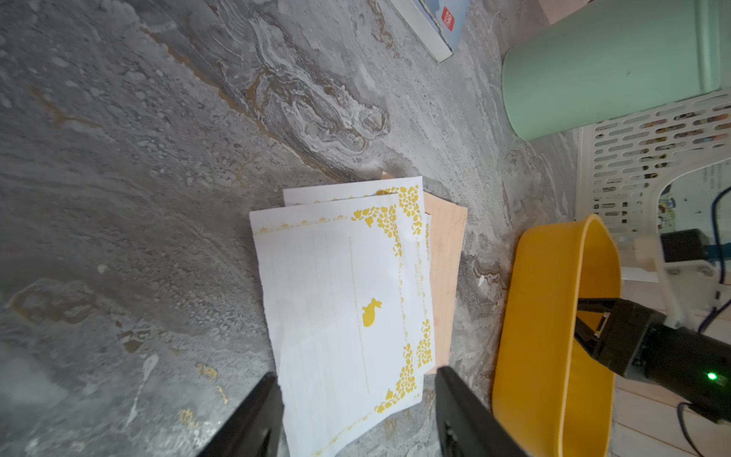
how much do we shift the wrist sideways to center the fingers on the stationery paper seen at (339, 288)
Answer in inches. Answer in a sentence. To be in line with the stationery paper seen at (339, 288), the fingertips should slide 0.5in to the left.
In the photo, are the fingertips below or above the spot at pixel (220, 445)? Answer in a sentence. In the photo, the fingertips are above the spot at pixel (220, 445).
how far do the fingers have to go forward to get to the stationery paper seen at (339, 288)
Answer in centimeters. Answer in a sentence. Projected onto the approach axis, the distance from the fingertips to the stationery paper seen at (339, 288) comes to 6.5cm.
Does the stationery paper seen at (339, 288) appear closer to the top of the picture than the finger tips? Yes.
